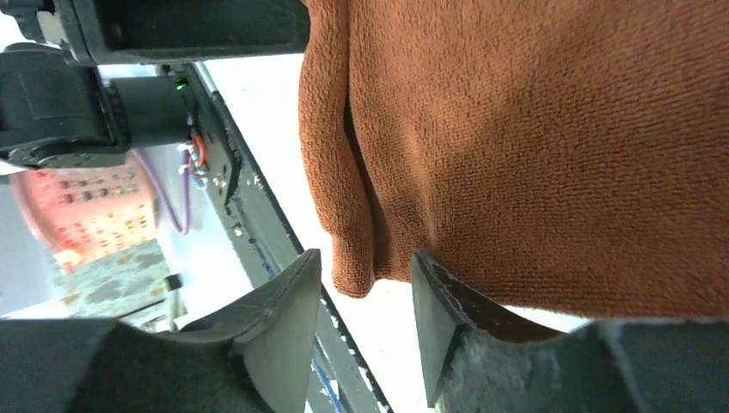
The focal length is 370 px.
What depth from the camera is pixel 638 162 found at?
3.48 inches

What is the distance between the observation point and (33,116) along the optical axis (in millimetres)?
259

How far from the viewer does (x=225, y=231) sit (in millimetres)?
392

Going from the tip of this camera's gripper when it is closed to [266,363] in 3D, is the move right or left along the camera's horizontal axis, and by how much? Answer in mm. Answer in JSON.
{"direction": "left", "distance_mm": 19}

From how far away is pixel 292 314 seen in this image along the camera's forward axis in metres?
0.094

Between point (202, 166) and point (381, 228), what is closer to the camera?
point (381, 228)

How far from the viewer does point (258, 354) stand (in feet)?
0.215

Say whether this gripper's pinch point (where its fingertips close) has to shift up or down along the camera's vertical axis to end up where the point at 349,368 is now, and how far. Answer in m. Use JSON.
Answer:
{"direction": "down", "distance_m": 0.093}

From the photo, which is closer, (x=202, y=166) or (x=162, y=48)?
(x=162, y=48)

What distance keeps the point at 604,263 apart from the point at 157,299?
210.2cm

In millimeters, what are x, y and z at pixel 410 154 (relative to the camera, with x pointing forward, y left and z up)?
(144, -16, 22)

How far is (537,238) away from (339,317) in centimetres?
17.2

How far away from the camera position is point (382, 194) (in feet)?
0.525

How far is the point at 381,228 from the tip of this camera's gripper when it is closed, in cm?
2.3

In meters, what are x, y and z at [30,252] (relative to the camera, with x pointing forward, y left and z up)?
(1.618, 1.481, -0.181)

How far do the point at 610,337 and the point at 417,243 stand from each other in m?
0.123

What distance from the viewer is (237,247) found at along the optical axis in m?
0.371

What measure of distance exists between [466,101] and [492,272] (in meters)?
0.057

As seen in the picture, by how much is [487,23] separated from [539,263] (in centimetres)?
7.3

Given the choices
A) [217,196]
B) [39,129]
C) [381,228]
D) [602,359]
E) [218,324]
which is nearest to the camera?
[602,359]

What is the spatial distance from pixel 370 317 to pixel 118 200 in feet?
1.928

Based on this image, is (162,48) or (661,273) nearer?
(661,273)

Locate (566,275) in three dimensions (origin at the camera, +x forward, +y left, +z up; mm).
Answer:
(107, -57, -19)

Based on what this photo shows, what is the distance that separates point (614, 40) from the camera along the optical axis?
8.6 centimetres

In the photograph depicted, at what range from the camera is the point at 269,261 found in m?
0.323

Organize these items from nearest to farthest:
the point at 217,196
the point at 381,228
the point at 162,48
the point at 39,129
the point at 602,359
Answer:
the point at 602,359 → the point at 162,48 → the point at 381,228 → the point at 39,129 → the point at 217,196

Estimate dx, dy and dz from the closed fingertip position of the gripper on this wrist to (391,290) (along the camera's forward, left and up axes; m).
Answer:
(0.052, -0.014, -0.025)
